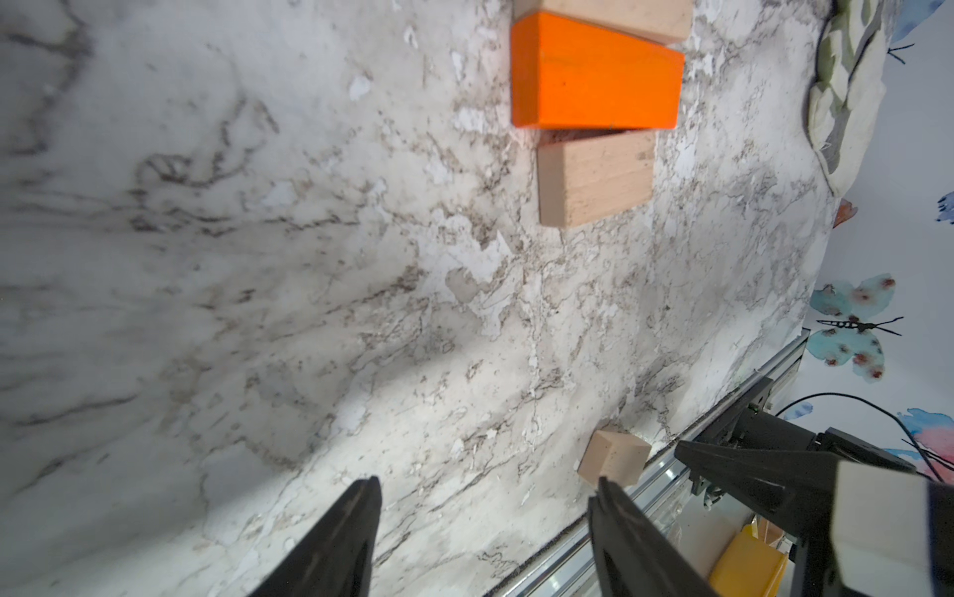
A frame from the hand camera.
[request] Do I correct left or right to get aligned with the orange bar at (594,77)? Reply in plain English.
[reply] Relative to my fingers, the orange bar at (594,77) is on my right.
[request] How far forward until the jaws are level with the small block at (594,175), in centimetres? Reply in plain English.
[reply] For the fingertips to be even with the small block at (594,175), the arm must advance 7.5 centimetres.
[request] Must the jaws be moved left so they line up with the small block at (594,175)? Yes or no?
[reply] No.
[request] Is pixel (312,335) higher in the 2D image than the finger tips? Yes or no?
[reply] Yes.
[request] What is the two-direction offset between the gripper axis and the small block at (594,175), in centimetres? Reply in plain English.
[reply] The alignment correction needed for the small block at (594,175) in the gripper's frame is 4.4 centimetres right and 7.1 centimetres up.
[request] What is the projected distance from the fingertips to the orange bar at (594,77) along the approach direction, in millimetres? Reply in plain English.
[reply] The approach depth from the fingertips to the orange bar at (594,77) is about 77 millimetres.
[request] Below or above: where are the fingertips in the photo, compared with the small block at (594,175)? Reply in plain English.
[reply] In the photo, the fingertips are below the small block at (594,175).
